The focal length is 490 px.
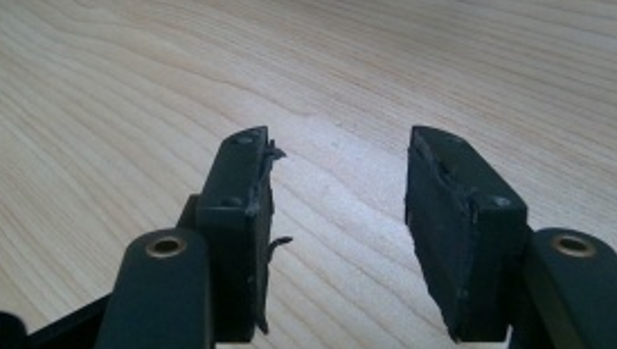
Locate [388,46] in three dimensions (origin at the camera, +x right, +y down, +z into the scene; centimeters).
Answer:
(3.1, -5.0, 18.8)

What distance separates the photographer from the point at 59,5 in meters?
0.274

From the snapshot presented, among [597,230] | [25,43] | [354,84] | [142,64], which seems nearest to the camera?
[597,230]

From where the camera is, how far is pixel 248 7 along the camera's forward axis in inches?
8.75

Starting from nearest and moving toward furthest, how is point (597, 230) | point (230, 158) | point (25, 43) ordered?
point (230, 158) → point (597, 230) → point (25, 43)

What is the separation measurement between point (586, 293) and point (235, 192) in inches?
2.01

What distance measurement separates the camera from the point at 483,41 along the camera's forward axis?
0.576 ft

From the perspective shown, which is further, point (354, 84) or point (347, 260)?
point (354, 84)

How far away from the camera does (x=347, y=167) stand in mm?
170

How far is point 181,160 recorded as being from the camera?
0.195 metres

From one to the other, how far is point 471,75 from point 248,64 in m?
0.091

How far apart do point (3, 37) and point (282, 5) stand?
7.08 inches

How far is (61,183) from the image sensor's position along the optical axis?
0.210 m

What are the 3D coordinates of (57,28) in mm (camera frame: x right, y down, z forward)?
(-140, -82, 265)

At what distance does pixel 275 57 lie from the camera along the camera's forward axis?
0.667ft

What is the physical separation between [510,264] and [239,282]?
0.042m

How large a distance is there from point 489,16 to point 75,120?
0.610 ft

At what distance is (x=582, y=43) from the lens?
0.163 meters

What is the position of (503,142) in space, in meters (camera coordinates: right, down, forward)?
(0.062, -0.010, 0.157)

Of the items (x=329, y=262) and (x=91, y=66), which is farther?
(x=91, y=66)

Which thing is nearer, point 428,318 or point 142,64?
point 428,318

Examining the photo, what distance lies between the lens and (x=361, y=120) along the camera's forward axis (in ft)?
0.581

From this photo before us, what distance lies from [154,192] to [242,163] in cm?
11.5
